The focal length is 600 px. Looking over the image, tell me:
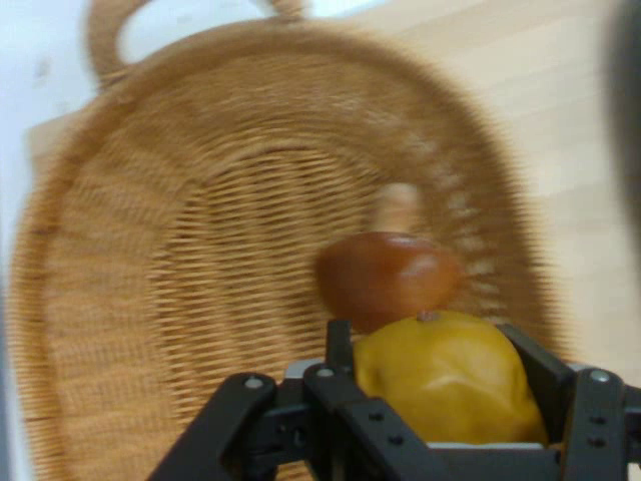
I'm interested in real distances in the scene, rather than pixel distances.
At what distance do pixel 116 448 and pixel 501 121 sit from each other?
0.283 metres

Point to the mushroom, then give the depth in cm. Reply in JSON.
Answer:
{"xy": [389, 274], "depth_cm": 28.9}

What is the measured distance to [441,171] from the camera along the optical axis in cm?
33.0

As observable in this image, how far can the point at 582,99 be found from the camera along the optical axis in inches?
13.47

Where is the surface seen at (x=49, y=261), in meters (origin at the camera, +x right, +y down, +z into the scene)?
(-0.142, 0.011, 0.321)

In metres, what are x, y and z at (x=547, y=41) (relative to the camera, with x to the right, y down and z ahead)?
(0.128, -0.112, 0.346)

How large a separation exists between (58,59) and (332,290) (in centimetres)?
23.7

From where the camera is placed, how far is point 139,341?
13.95 inches

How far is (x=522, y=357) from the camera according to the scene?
0.160m

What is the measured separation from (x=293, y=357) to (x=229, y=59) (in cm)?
16.9

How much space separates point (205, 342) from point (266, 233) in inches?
2.88

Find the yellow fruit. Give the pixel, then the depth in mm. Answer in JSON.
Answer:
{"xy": [447, 377], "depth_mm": 145}

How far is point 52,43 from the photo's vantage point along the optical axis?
1.279 ft

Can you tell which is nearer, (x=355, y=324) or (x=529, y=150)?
(x=355, y=324)

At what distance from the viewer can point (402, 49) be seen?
30.3 cm

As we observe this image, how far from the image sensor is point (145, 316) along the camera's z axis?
358 millimetres

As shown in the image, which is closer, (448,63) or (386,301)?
(386,301)

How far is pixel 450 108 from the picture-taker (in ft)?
0.999

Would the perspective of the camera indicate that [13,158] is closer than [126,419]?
No
